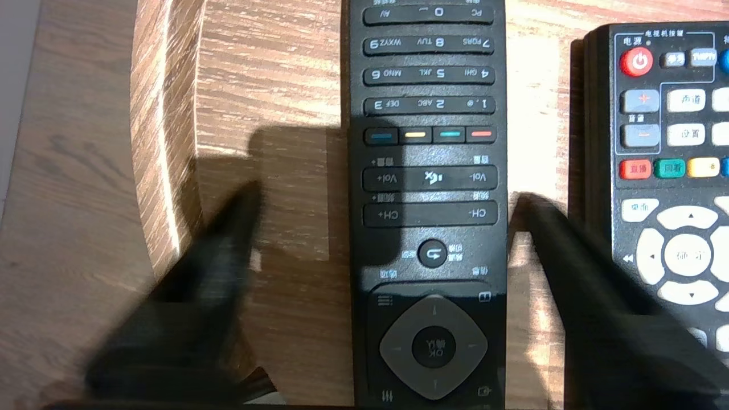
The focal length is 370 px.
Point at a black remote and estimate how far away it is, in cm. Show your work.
Position in the image: (426, 64)
Edges: (349, 205), (506, 204)
Span in the image = √((506 - 349)² + (205 - 204)²) = 157 px
Actual span ≈ 4.8 cm
Distance = focal length · actual span / span in the image = 370 · 4.8 / 157 = 11.3 cm
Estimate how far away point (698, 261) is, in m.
0.113
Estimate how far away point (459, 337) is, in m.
0.111
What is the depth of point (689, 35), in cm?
11.0
